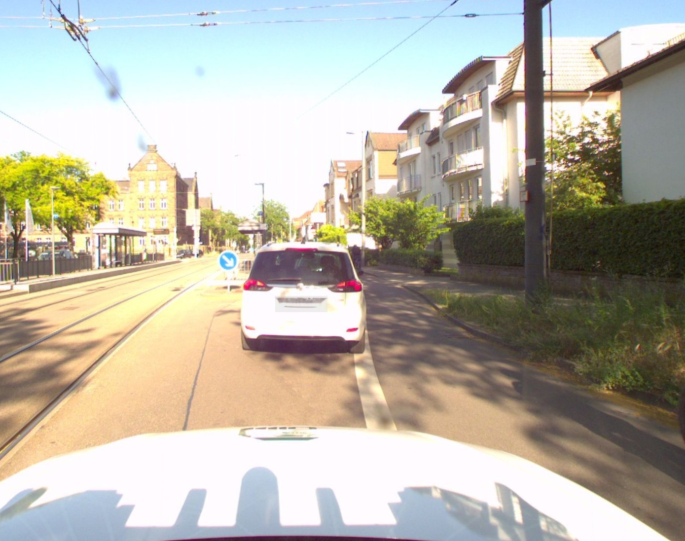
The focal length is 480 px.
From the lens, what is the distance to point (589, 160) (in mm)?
19222

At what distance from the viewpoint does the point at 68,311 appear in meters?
11.2

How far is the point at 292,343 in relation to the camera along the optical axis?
7.15 meters

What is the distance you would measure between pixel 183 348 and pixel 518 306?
5.45m

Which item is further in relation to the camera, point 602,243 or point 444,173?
point 444,173

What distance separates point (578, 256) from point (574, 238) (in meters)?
0.46

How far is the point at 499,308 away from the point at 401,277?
14.9 metres

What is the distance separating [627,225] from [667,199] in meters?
0.86

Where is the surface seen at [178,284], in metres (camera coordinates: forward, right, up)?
(19.90, -7.16, -0.59)

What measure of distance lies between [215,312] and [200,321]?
1.31m

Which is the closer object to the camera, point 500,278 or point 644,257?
point 644,257

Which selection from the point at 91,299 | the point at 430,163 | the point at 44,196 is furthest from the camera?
the point at 44,196

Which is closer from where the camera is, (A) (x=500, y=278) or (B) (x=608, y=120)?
(A) (x=500, y=278)

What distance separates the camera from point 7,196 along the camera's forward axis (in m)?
46.6

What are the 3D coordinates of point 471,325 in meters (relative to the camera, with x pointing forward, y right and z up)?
(9.59, 2.36, -1.01)

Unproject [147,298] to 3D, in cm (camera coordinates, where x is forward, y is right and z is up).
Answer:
(1456, -627, -87)

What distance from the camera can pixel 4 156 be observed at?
54.2 m

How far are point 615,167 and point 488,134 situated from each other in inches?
305

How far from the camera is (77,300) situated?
13966 millimetres

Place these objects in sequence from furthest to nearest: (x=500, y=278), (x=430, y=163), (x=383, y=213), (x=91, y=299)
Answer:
1. (x=430, y=163)
2. (x=383, y=213)
3. (x=500, y=278)
4. (x=91, y=299)

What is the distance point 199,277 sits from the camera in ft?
80.1

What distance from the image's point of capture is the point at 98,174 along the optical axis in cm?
5210

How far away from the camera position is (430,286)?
58.6 ft
